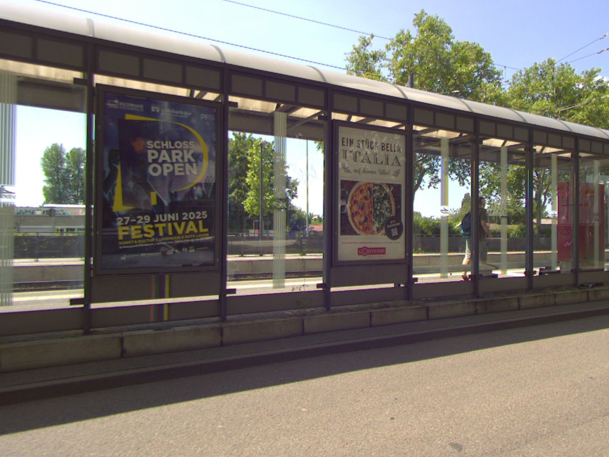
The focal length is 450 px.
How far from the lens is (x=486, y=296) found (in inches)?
276

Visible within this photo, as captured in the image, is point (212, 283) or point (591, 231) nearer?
point (212, 283)

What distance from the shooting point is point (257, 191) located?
36258 mm

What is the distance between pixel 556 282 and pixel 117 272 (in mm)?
7476

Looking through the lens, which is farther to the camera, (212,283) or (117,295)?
(212,283)

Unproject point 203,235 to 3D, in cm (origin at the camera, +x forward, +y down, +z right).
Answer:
(503, 7, -112)

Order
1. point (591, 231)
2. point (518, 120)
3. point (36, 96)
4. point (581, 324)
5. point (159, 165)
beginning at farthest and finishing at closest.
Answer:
point (591, 231)
point (518, 120)
point (581, 324)
point (36, 96)
point (159, 165)

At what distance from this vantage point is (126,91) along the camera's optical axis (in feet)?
15.2

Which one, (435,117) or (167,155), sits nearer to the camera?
(167,155)

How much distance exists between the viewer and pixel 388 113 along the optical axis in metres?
6.24

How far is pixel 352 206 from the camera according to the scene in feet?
19.7

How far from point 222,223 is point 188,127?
1077mm

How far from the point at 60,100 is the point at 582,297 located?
911 centimetres

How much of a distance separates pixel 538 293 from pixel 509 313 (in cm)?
118

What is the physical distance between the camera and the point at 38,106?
19.1 feet

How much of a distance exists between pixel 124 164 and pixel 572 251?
7.98 m

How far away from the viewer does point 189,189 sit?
16.4 ft

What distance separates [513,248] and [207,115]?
25168 millimetres

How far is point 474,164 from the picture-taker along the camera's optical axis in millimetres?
6968

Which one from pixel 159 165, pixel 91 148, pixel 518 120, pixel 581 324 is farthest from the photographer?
pixel 518 120

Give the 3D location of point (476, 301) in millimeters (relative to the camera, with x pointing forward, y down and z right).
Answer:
(6796, 1074, 2661)

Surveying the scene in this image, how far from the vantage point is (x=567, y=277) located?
27.3ft

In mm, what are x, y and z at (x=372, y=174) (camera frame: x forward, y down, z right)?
(6193, -734, 948)
